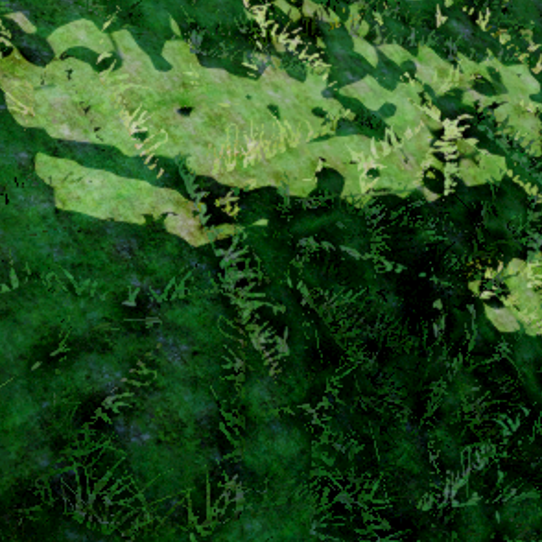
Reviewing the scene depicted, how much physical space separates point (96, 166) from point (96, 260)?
75cm

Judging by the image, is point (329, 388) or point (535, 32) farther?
point (535, 32)

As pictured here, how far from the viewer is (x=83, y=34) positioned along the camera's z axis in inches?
194

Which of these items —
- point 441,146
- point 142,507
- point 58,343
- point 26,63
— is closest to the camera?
point 142,507

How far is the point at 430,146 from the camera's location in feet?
17.5

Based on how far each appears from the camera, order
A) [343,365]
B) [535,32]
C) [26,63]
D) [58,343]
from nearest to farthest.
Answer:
[58,343] → [343,365] → [26,63] → [535,32]

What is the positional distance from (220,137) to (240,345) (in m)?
1.74

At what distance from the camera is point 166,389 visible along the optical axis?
152 inches

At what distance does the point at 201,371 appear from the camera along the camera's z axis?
3.96m

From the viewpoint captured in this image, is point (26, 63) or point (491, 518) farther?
point (26, 63)

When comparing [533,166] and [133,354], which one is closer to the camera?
[133,354]

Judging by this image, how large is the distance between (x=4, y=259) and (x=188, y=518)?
1975 mm

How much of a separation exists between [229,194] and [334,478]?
7.15 ft

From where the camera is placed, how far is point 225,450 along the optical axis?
12.4 feet

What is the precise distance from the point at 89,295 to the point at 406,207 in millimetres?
2443

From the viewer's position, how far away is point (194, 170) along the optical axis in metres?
4.43

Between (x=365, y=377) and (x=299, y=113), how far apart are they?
2362 millimetres

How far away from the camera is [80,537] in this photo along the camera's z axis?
11.2ft

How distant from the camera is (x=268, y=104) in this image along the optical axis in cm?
507

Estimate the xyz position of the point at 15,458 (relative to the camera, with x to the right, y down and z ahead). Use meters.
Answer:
(-1.37, 1.03, 3.52)

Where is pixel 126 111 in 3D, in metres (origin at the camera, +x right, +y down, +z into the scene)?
(-1.05, -1.21, 4.64)

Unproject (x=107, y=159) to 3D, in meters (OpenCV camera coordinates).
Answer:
(-1.14, -0.81, 4.48)

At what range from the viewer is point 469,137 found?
5.52 metres
